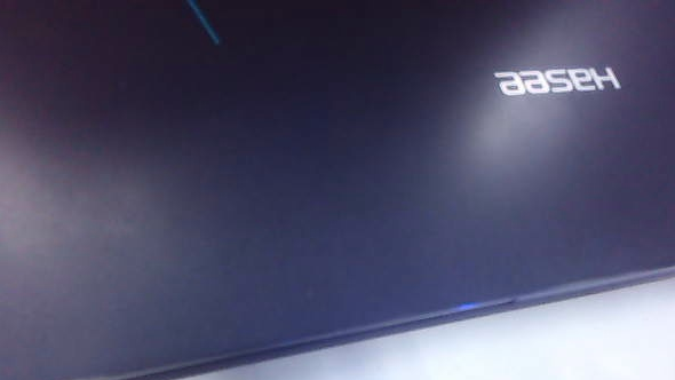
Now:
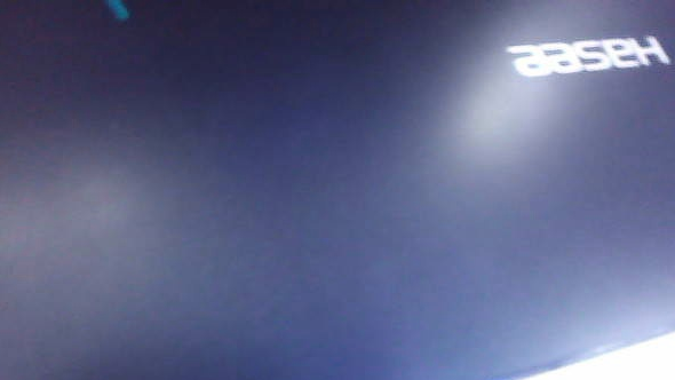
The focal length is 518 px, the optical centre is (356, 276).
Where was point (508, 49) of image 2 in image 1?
[494, 74]
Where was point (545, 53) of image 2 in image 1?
[522, 78]
